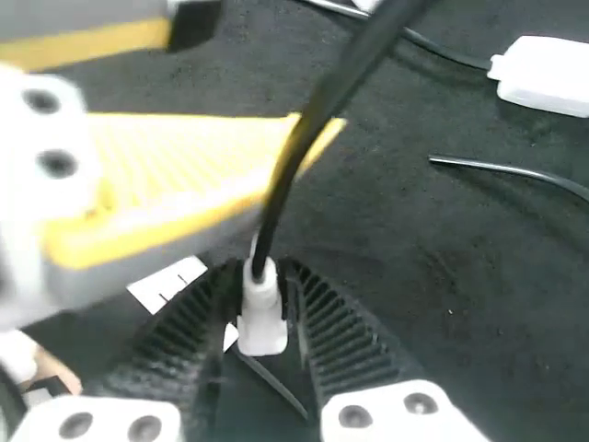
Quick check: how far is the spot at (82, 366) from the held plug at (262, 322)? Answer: 12.9cm
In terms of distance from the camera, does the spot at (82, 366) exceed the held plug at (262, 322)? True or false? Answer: true
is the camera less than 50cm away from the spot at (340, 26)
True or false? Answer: true
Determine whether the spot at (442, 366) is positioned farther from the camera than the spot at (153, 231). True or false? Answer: true
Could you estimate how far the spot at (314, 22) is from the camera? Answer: 23.0cm
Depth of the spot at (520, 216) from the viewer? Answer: 20.8cm
